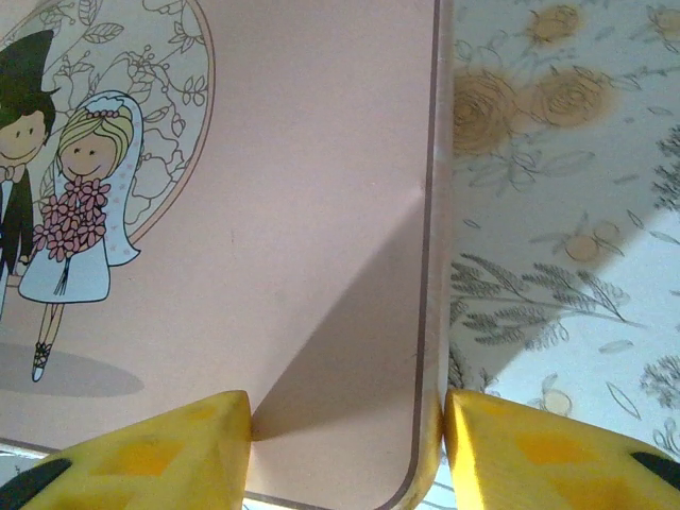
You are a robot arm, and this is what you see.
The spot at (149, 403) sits 0.11 meters from the camera.
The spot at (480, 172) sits 0.18 meters from the camera.
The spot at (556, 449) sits 0.07 meters from the camera.
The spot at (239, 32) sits 0.12 meters from the camera.
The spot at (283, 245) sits 0.10 meters from the camera.
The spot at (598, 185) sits 0.17 meters from the camera.
